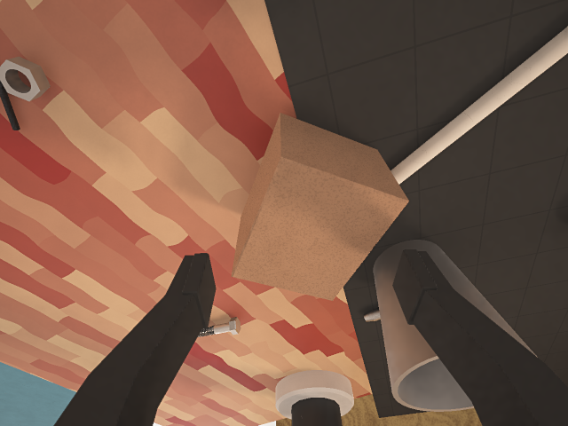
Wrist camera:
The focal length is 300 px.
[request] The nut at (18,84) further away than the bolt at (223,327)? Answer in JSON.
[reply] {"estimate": false}
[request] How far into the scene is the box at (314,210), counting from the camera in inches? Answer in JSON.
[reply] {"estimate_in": 5.2}
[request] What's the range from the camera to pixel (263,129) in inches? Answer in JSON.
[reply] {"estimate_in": 6.5}
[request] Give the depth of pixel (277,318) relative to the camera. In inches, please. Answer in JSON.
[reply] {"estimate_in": 10.7}
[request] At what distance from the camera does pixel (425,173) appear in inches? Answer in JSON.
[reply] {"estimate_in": 7.2}
